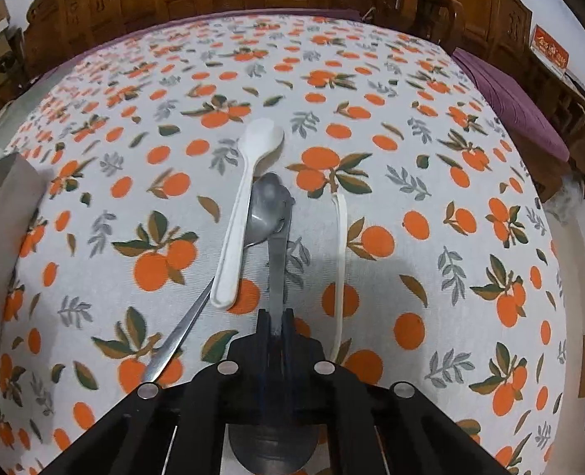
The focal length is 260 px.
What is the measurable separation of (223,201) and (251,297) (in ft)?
0.22

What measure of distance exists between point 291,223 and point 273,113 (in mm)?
112

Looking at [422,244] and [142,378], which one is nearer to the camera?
[142,378]

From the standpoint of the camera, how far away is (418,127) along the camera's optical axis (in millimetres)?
208

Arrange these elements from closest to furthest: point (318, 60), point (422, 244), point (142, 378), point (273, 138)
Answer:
1. point (142, 378)
2. point (422, 244)
3. point (273, 138)
4. point (318, 60)

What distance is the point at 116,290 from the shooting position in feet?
0.44

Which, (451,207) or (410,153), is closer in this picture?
(451,207)

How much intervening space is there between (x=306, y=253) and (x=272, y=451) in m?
0.11

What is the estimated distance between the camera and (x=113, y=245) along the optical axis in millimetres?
147

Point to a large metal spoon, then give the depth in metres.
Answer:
(278, 265), 0.141 metres

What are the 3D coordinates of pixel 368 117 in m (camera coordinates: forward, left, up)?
(0.208, -0.070, 0.110)

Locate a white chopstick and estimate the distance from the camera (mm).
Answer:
[340, 265], 145 mm

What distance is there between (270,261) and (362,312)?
5.9 cm

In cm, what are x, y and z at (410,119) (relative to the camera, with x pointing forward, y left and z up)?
(21.4, -11.6, 11.7)

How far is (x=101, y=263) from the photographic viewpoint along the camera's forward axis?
0.14 metres

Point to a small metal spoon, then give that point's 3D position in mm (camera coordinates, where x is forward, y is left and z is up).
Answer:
(263, 211), at (149, 17, 15)

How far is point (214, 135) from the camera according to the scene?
192mm

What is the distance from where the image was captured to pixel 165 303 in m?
0.13

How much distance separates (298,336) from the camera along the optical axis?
0.319ft

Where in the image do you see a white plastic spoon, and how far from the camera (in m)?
(241, 206), 0.145 m

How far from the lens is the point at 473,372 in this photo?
11.6 cm
